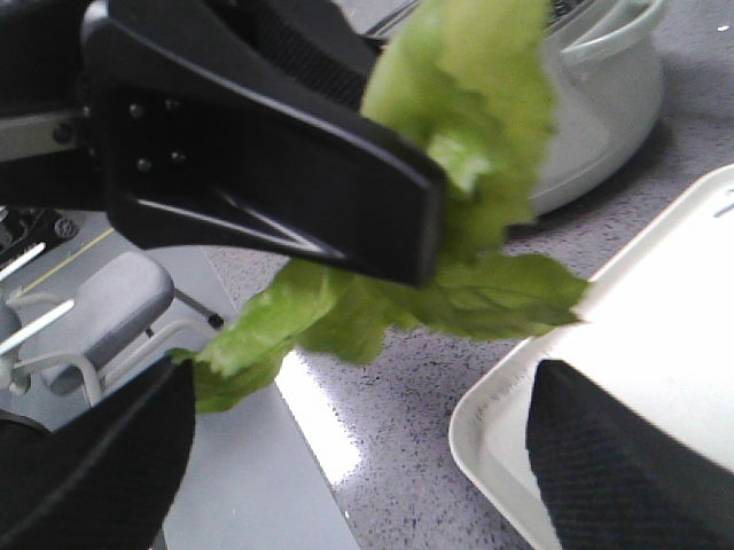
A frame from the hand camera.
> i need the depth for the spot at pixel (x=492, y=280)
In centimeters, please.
11.2 centimeters.
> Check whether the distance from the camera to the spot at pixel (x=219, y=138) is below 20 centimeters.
Yes.
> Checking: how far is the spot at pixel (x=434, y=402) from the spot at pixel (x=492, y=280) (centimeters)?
24.9 centimeters.
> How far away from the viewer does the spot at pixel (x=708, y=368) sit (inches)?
11.0 inches.
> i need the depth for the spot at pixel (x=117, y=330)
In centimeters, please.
124.7 centimeters.
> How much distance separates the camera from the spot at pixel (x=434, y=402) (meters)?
0.347 meters.
